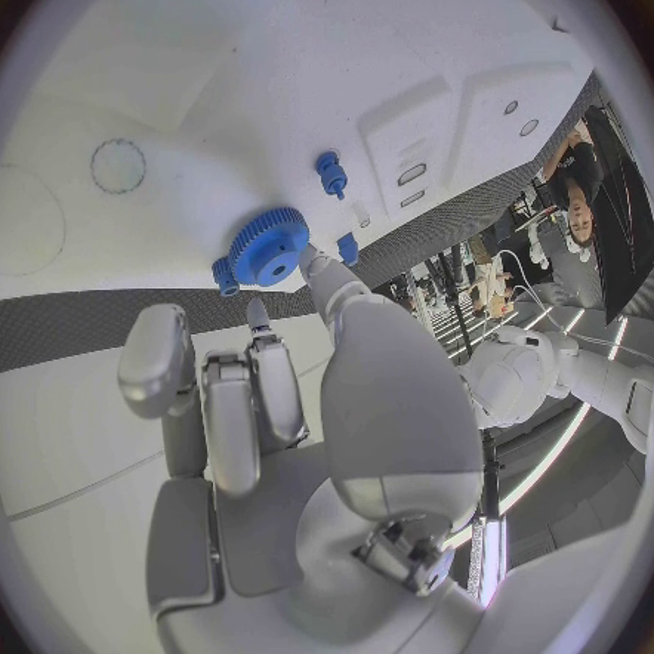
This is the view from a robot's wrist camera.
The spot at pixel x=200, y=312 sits 0.22 m from the camera.
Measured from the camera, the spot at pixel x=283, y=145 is 0.08 m away.
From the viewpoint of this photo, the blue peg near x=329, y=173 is 0.10 m away.
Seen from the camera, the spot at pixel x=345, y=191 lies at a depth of 0.13 m.
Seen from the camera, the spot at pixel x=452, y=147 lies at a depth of 0.11 m.
